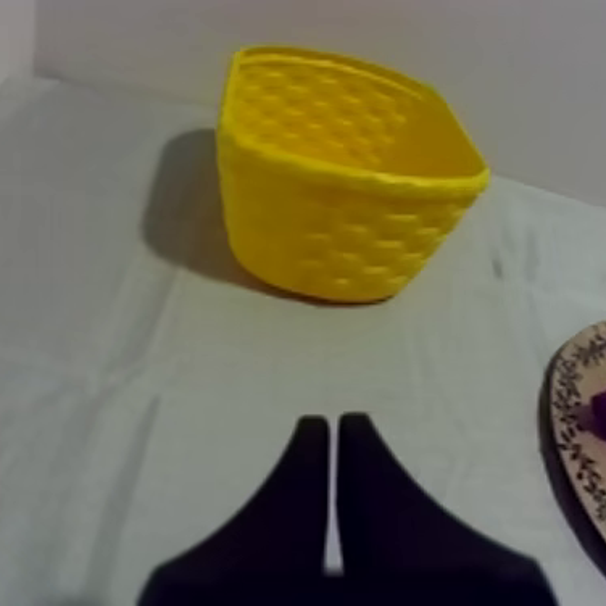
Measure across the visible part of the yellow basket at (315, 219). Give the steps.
Physical size ≈ 16.7 cm
Edge pixels: (218, 151), (464, 208)
Size in pixels = √((464 − 218)² + (208 − 151)²) = 253 px
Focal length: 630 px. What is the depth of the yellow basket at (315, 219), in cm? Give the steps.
Depth = focal length × physical size ÷ size in pixels = 630 × 16.7 ÷ 253 = 41.6 cm
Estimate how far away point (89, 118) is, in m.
0.590
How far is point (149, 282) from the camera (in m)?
0.425
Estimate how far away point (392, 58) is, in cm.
62.9
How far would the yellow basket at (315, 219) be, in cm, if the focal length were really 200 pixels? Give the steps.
Depth = focal length × physical size ÷ size in pixels = 200 × 16.7 ÷ 253 = 13.2 cm
